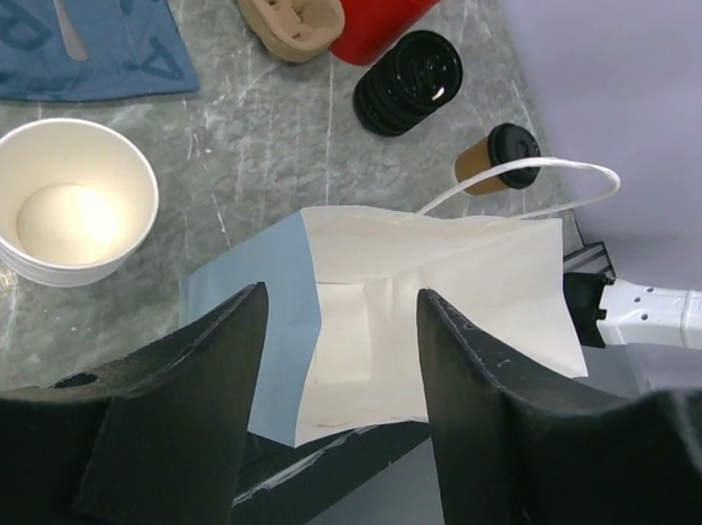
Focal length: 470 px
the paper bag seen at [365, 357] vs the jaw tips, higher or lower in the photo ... lower
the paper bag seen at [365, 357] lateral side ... right
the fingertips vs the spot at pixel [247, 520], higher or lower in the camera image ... higher
